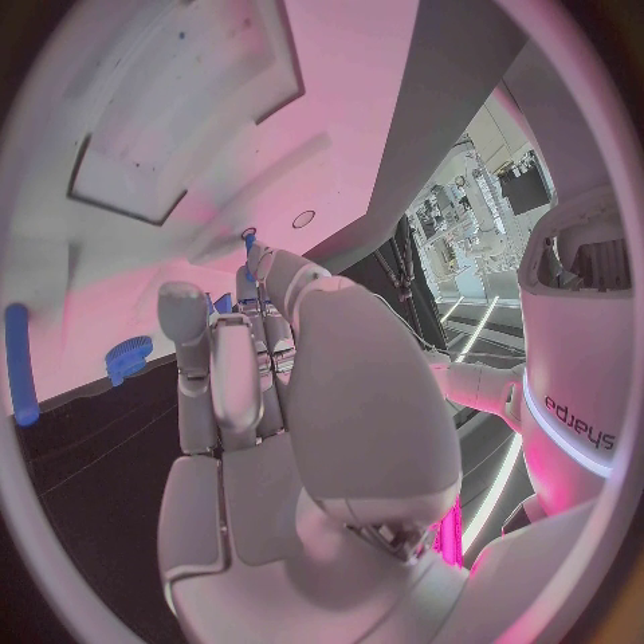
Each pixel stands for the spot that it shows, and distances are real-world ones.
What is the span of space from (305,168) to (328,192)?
0.143 feet

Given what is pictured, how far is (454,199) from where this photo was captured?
236.8 cm

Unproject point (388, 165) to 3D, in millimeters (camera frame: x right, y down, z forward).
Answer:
(69, -118, 139)

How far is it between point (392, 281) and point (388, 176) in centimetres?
53.6

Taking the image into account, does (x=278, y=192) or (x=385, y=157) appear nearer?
(x=278, y=192)

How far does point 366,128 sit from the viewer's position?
85 millimetres

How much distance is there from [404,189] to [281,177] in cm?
21.4

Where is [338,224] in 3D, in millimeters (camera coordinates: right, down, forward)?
(30, -98, 214)

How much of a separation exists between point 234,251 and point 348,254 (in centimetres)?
34.1

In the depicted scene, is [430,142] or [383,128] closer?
[383,128]

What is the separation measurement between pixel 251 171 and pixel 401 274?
680mm

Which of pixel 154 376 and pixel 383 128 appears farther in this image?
pixel 154 376

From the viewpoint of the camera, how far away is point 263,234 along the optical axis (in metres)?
0.136

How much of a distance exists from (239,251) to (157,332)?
0.138 meters

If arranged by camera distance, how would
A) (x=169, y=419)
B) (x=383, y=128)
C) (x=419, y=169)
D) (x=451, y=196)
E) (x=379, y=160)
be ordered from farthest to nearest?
(x=451, y=196) > (x=169, y=419) > (x=419, y=169) > (x=379, y=160) > (x=383, y=128)

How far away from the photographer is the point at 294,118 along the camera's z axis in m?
0.061

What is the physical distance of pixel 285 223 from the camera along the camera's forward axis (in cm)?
14.0

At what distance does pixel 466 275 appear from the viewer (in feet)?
10.602

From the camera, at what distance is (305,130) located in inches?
2.76

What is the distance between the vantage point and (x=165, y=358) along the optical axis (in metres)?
0.277

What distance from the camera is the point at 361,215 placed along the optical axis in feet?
0.748

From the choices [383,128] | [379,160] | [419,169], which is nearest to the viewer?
[383,128]

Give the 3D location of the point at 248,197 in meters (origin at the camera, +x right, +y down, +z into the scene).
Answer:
(-0.038, -0.057, 0.091)
